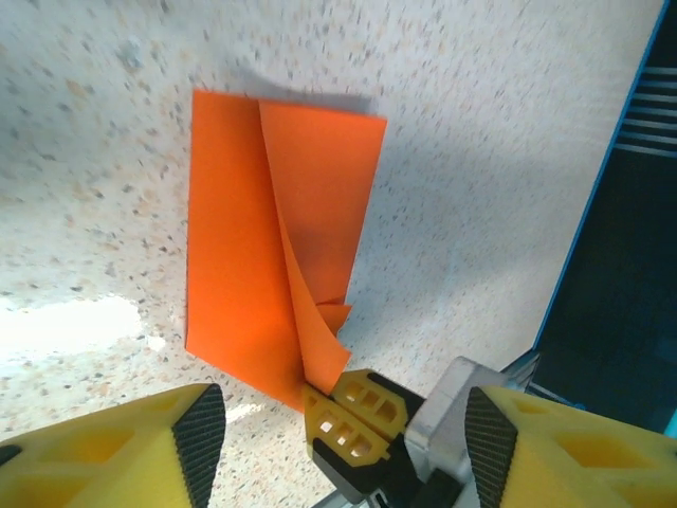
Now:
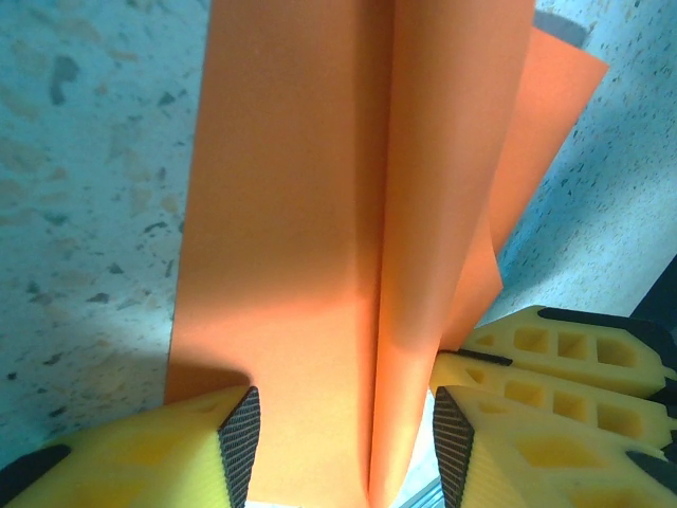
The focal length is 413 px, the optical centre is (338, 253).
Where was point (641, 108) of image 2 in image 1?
[437, 176]
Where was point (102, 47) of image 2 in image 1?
[175, 162]
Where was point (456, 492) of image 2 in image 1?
on the gripper
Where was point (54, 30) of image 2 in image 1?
[164, 158]
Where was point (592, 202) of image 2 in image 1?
[427, 232]
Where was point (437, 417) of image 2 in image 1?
on the gripper
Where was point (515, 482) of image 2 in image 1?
on the gripper
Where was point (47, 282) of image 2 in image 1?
[148, 239]
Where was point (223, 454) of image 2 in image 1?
on the gripper
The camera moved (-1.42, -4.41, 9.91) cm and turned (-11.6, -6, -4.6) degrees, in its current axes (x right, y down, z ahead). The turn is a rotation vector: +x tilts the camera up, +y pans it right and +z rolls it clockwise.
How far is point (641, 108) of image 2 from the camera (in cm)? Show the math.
Same point in image 1: (437, 176)
Lens distortion: small
Without the rotation = (437, 176) rotated by (11.6, 6, 4.6) degrees = (502, 92)
Shift in x = 502 - 641 = -139 px
Pixels from centre = 502 - 338 = 164 px
Depth = (focal length × move right - pixels from centre × move ahead) / shift = (413 × (-1.42) - 164 × 9.91) / (-139) = (-586.46 - 1625.24) / (-139) = -2211.7 / (-139) = 15.9 cm
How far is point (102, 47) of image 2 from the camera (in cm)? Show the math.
Same point in image 1: (175, 162)
Lens distortion: small
Without the rotation = (175, 162) rotated by (11.6, 6, 4.6) degrees = (225, 62)
Shift in x = 225 - 102 = 123 px
Pixels from centre = 225 - 338 = -113 px
Depth = (focal length × move right - pixels from centre × move ahead) / shift = (413 × (-1.42) - (-113) × 9.91) / 123 = (-586.46 - (-1119.83)) / 123 = 533.37 / 123 = 4.3 cm
